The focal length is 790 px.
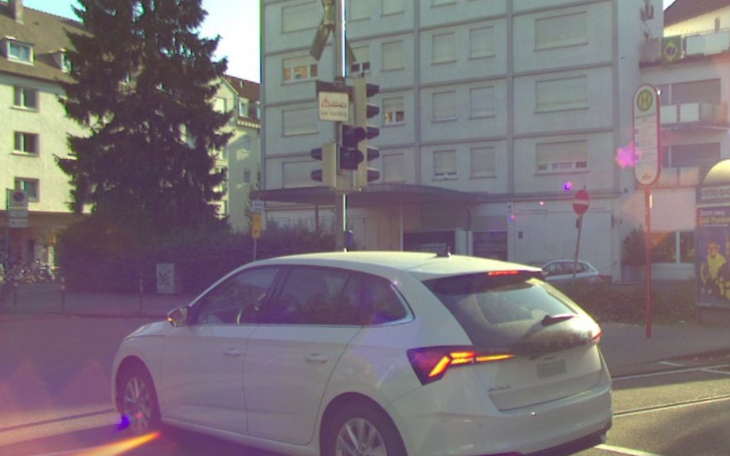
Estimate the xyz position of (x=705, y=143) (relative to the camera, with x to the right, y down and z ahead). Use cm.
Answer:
(1627, -391, 3654)

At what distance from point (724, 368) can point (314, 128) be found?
123 feet

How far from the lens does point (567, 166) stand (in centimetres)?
4225

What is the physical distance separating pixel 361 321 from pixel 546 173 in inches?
1328

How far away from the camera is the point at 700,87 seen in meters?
36.7

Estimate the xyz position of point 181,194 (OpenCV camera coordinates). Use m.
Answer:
(-6.79, -1.20, 30.75)

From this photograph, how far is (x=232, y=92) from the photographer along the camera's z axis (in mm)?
66527

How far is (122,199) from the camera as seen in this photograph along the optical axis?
30.0 m

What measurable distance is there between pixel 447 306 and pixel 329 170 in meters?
40.3

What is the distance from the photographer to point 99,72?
3091cm

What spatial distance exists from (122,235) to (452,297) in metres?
26.6

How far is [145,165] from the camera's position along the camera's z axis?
1217 inches

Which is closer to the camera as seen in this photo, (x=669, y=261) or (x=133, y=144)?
(x=133, y=144)

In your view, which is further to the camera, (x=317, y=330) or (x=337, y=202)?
(x=337, y=202)

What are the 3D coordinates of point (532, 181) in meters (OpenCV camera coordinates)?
(8.04, -2.17, 37.46)

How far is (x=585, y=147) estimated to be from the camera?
1419 inches

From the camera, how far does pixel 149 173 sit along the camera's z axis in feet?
96.8

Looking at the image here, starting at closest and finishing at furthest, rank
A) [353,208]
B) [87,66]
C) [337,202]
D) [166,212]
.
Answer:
1. [166,212]
2. [87,66]
3. [337,202]
4. [353,208]

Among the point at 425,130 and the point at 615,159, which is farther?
the point at 425,130

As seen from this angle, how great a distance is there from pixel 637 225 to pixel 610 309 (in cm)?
3445

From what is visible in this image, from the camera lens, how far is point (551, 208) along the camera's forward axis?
121 feet

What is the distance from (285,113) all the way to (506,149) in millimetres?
14246

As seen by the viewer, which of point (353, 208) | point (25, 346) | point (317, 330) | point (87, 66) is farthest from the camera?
point (353, 208)
